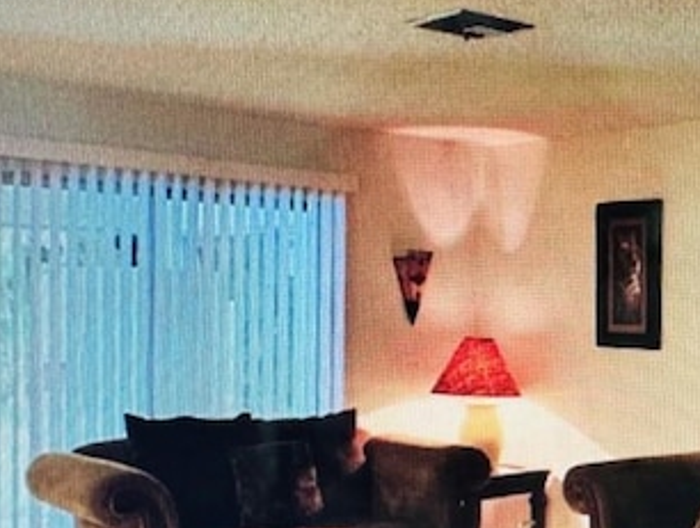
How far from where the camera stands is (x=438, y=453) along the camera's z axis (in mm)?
4904

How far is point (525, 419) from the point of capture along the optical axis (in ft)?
19.0

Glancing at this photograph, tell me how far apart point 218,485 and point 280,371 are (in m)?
0.83

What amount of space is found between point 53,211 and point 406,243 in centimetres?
175

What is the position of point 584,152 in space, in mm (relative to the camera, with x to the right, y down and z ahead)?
(1073, -515, 5572)

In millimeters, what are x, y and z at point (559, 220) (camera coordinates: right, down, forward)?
(980, -205, 5694)

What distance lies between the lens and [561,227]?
18.6 ft

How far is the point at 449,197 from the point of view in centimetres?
602

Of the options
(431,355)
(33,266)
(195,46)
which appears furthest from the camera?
(431,355)

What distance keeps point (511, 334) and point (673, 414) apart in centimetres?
104

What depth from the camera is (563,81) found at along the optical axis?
4336 millimetres

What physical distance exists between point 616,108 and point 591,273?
942 millimetres

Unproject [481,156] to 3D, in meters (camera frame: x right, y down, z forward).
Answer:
(0.65, -0.53, 6.05)

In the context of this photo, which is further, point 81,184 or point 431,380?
point 431,380

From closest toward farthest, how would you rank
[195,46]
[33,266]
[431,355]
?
[195,46]
[33,266]
[431,355]

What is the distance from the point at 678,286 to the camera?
516 cm

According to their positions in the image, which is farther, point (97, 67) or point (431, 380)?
point (431, 380)

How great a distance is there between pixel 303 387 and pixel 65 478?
139 centimetres

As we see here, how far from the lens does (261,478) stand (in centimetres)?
477

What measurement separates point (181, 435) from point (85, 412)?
0.43 metres

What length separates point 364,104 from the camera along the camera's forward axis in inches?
196

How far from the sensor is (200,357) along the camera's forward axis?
5207 millimetres

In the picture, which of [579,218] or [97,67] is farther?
[579,218]
